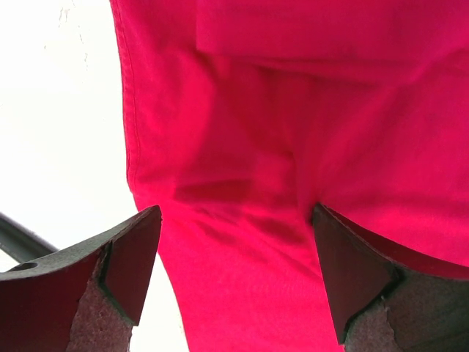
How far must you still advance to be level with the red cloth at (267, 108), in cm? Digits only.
3.0
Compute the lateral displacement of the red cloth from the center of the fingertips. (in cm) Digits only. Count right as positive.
+1.5
